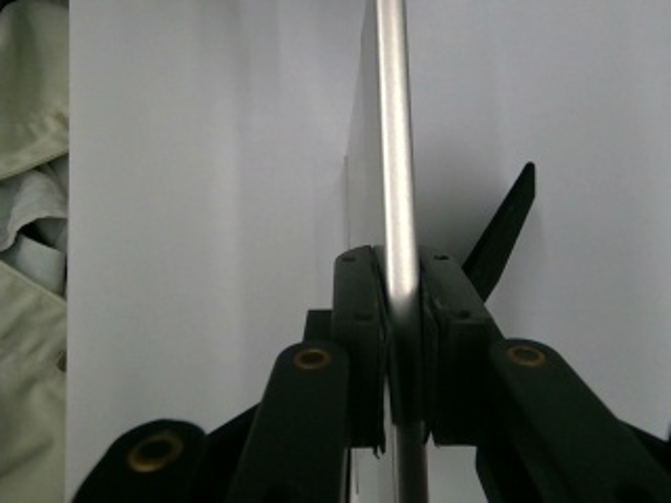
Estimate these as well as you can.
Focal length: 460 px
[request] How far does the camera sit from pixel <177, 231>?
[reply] 255 millimetres
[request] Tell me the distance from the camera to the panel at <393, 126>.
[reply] 90 millimetres
